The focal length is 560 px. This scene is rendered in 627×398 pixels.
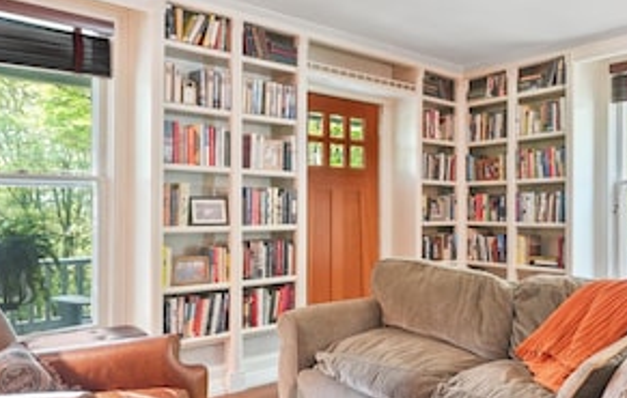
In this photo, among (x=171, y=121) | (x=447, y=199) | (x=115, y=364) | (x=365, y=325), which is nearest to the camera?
(x=115, y=364)

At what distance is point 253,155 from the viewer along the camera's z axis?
379cm

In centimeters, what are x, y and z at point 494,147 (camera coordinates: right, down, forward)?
(159, -43, 477)

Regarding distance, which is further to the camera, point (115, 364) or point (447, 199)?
point (447, 199)

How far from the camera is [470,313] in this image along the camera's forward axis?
8.60 feet

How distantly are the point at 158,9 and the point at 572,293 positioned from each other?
107 inches

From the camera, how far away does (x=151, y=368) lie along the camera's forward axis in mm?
2416

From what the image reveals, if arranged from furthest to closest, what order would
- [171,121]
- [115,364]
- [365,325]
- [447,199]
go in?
[447,199], [171,121], [365,325], [115,364]

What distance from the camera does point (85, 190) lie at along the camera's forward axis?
3486 mm

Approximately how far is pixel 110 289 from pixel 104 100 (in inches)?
43.8

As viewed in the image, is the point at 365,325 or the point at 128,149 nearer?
the point at 365,325

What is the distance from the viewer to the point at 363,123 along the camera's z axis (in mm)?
4710

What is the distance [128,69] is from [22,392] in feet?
6.82

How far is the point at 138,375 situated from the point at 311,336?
854 millimetres

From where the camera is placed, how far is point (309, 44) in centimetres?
418

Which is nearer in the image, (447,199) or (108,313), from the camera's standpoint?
(108,313)

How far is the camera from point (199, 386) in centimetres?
243

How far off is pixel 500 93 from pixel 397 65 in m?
0.89

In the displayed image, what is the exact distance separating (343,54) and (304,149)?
3.12ft

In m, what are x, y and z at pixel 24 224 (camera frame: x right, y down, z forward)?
(-1.54, 0.17, 3.28)

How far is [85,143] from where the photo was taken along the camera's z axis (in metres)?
3.50

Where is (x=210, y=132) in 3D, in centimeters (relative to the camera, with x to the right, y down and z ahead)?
(-60, -39, 361)

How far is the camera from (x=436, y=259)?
474cm
